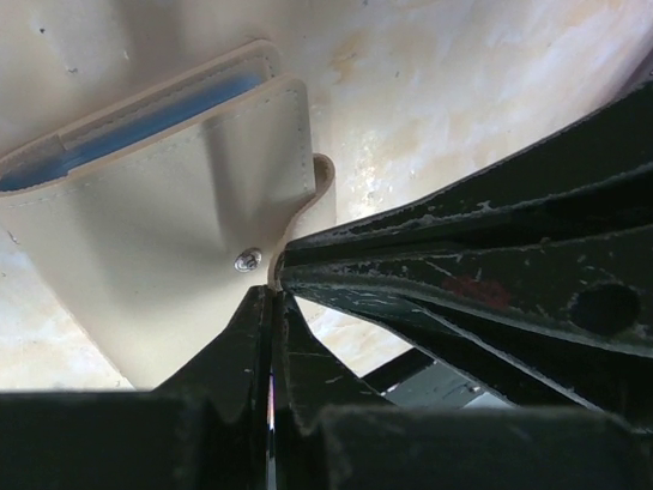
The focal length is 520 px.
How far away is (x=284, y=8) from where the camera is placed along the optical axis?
127mm

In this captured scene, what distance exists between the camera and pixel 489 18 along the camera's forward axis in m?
0.174

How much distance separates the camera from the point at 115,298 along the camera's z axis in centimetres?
13.4

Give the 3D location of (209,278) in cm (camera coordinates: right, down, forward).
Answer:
(-3.4, 1.0, 14.7)

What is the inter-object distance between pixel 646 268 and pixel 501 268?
0.89 inches

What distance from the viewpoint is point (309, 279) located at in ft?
0.416

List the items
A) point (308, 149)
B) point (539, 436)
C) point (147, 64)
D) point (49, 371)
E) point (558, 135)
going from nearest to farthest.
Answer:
point (539, 436) → point (558, 135) → point (147, 64) → point (308, 149) → point (49, 371)

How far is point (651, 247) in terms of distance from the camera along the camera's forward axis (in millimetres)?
75

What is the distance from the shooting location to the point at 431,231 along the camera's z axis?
10.6cm

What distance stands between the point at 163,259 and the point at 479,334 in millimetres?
79

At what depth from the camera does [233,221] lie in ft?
0.451

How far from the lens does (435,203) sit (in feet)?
0.355

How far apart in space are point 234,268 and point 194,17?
6.9 centimetres

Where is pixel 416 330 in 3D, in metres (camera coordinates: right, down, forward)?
(0.022, 0.021, 0.135)

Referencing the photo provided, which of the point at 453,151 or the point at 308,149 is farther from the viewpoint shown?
the point at 453,151

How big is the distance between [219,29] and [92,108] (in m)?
0.035

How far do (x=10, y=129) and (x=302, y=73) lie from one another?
0.076 m

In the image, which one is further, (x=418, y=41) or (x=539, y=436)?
(x=418, y=41)

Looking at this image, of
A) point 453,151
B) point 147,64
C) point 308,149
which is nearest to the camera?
point 147,64

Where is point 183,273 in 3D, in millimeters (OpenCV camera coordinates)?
(-40, 8, 140)

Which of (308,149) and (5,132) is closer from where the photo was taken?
(5,132)

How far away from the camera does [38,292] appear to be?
13.7 centimetres

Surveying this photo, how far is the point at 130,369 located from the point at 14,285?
4.7 centimetres
